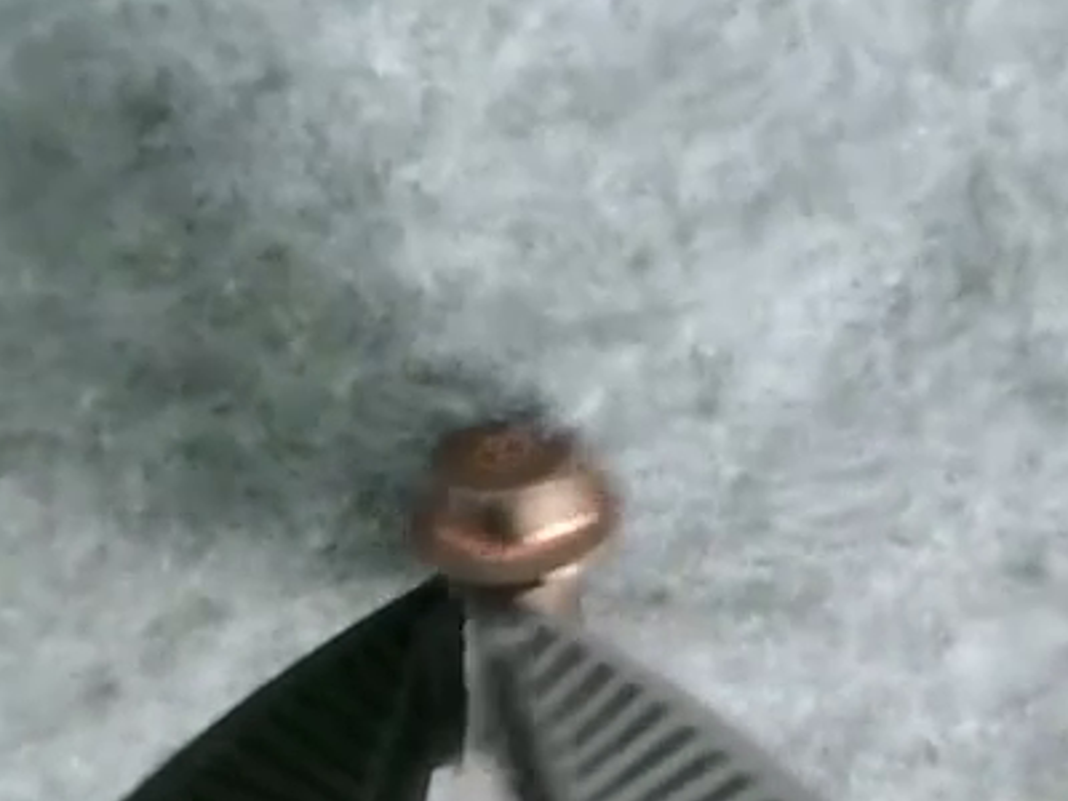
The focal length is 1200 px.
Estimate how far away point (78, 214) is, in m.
0.10
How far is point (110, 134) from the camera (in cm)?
9.4
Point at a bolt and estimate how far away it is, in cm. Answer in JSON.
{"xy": [516, 505], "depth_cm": 10.9}
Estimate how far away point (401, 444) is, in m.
0.11
